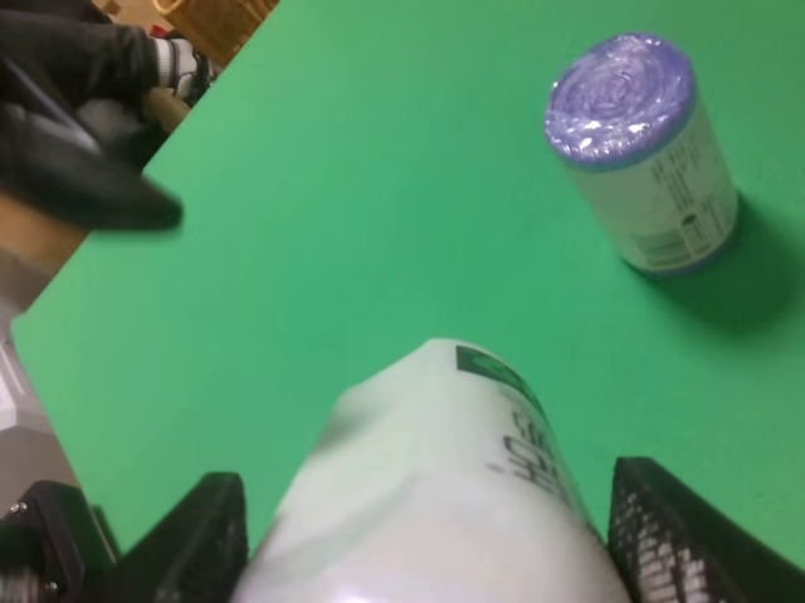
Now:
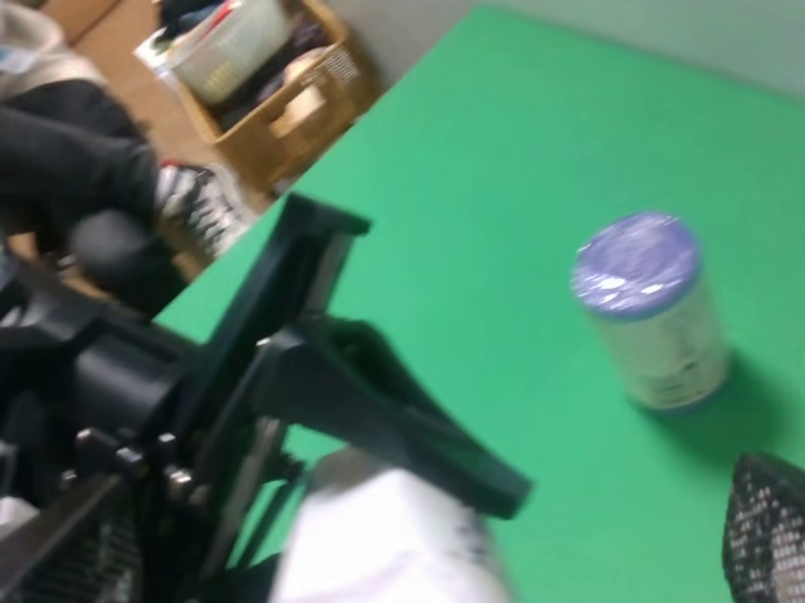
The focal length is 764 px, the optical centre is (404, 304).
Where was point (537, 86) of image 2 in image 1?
out of view
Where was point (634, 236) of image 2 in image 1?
[614, 64]
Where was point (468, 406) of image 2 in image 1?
[443, 284]
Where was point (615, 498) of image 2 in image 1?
[607, 374]
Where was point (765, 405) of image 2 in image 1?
[778, 257]
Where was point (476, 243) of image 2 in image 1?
[445, 97]
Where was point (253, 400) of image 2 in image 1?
moved
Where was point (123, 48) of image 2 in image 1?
out of view
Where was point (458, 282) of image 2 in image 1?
[427, 144]
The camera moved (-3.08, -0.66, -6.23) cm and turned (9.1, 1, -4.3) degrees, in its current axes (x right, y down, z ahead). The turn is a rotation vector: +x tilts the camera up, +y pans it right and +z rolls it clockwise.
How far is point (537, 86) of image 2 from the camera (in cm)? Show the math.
Match in image 1: out of view, so can't triangulate
Depth by eye ≈ 68.6 cm
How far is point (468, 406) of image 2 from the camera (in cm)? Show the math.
Match in image 1: (443, 284)
Lens distortion: small
Corrected for the turn = (443, 284) rotated by (-9.1, -1, 4.3) degrees = (427, 408)
Shift in x = 427 - 468 = -41 px
Pixels from centre = 427 - 404 = 23 px
Depth = (focal length × move right - pixels from centre × move ahead) / shift = (764 × (-3.08) - 23 × (-6.23)) / (-41) = (-2353.12 - (-143.29)) / (-41) = -2209.83 / (-41) = 53.9 cm
